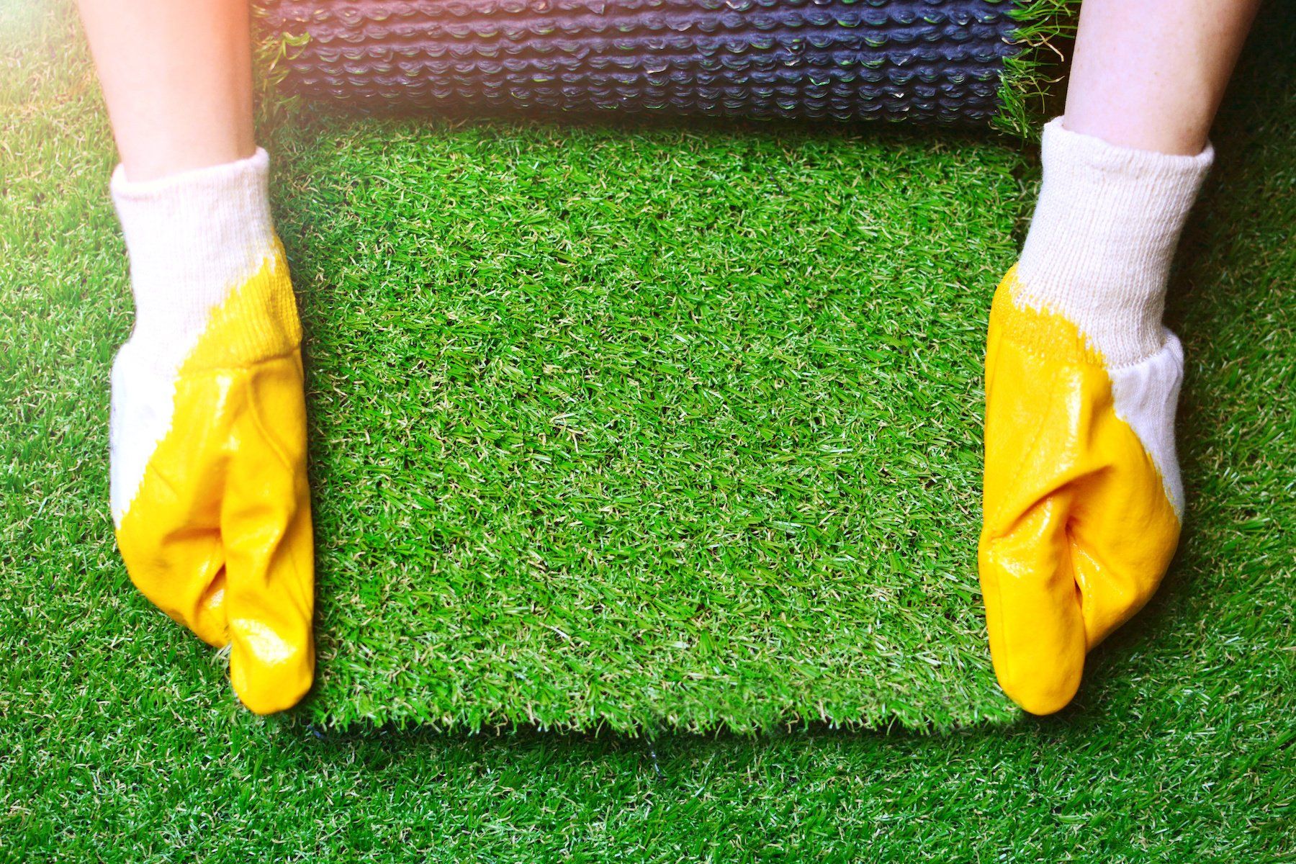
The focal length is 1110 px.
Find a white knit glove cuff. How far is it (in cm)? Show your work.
Pixel: (1108, 237)
Edge pixels: (1108, 364), (1111, 144)
Size in pixels = sqrt((1111 - 1108)**2 + (364 - 144)**2) = 220 px
Real size ~ 8.9 cm
Depth = focal length * real size / size in pixels = 1110 * 8.9 / 220 = 44.9 cm
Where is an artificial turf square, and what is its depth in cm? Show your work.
Pixel: (648, 419)
Edge pixels: (311, 387), (975, 455)
Size in pixels = sqrt((975 - 311)**2 + (455 - 387)**2) = 667 px
Real size ~ 30.4 cm
Depth = focal length * real size / size in pixels = 1110 * 30.4 / 667 = 50.6 cm
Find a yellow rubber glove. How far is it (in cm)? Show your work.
Pixel: (217, 432)
Edge pixels: (189, 179), (244, 703)
Size in pixels = sqrt((244 - 189)**2 + (703 - 179)**2) = 527 px
Real size ~ 21.8 cm
Depth = focal length * real size / size in pixels = 1110 * 21.8 / 527 = 45.9 cm
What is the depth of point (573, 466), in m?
0.501
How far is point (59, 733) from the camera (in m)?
0.497
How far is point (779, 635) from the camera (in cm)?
48.9
